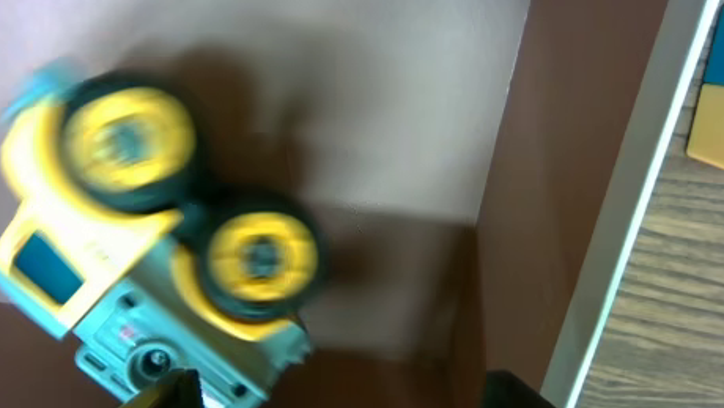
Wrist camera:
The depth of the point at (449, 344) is 208 millimeters.
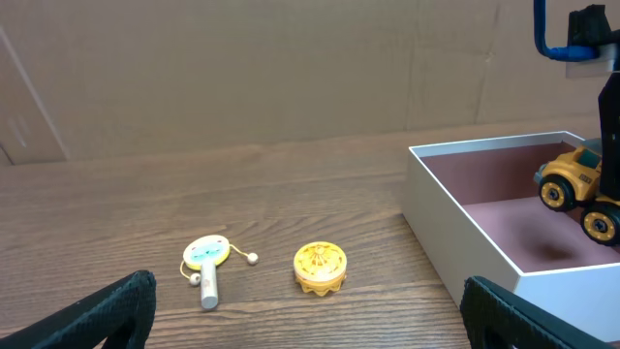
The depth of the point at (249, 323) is 276 millimeters.
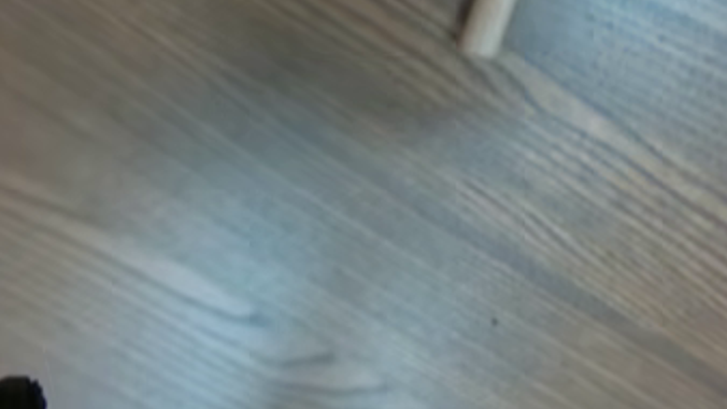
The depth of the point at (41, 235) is 329 millimeters.
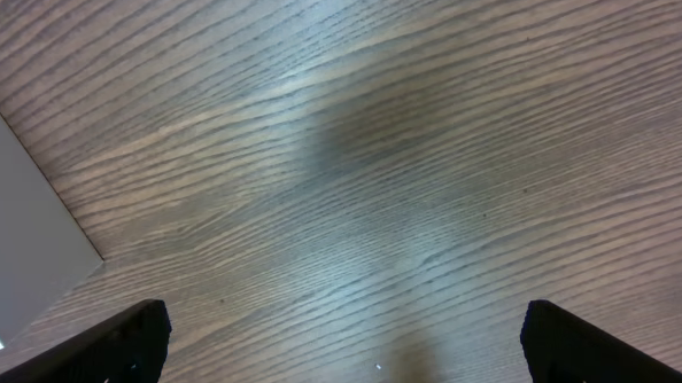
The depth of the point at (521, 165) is 261 millimeters.
